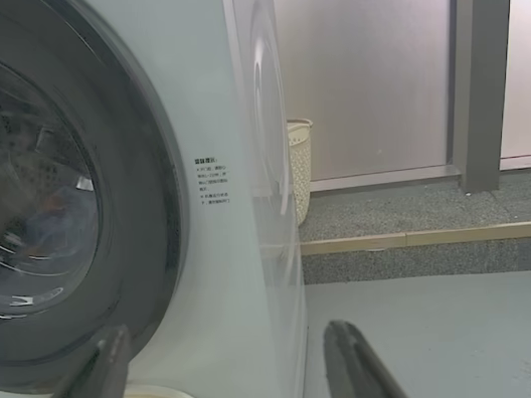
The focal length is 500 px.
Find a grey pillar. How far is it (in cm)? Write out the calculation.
Pixel: (476, 48)
Opposite edges: (454, 50), (507, 50)
Apparent span = 507 - 454 = 53 px
Actual span ≈ 11.3 cm
Distance = focal length * actual span / apparent span = 500 * 11.3 / 53 = 106.6 cm
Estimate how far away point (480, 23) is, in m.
1.081
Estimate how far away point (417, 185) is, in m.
1.330
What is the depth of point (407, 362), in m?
0.894
